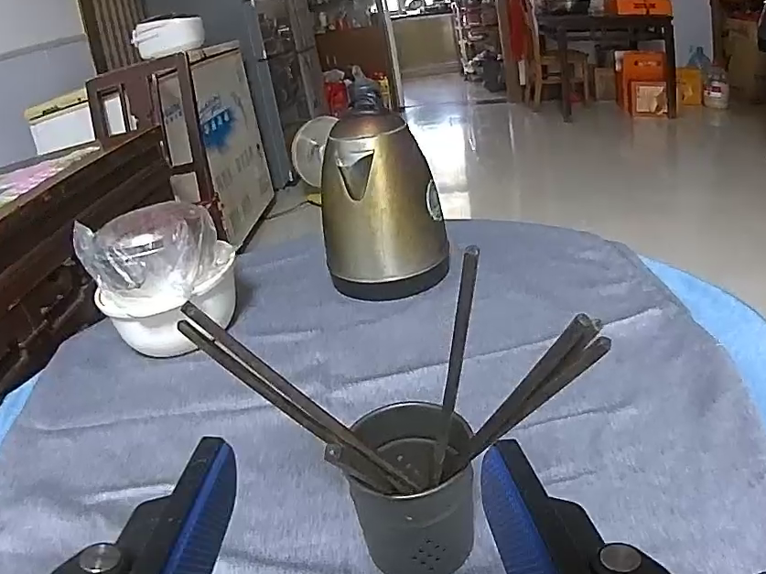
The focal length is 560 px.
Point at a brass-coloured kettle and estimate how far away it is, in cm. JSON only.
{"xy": [387, 246], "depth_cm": 64.4}
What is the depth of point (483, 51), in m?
4.524
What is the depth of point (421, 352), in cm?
57.0
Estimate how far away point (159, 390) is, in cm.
58.4
